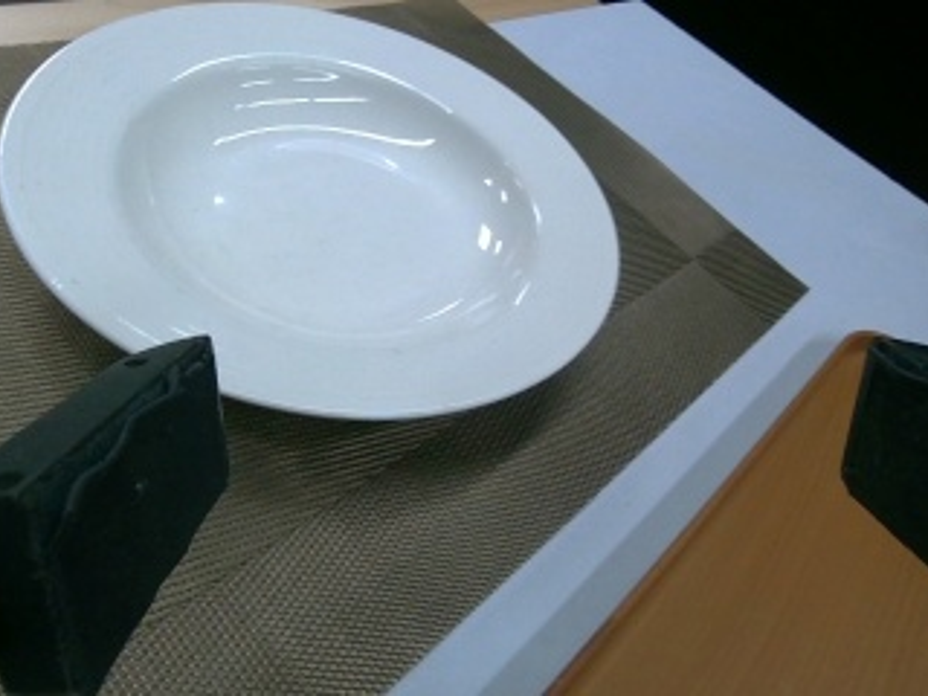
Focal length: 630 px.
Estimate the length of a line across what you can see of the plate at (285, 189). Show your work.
True span ≈ 20.4 cm
Edges: (5, 129), (612, 295)
Span in pixels = √((612 - 5)² + (295 - 129)²) = 629 px
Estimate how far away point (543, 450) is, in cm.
22.4
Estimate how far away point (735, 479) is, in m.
0.236
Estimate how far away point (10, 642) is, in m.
0.057
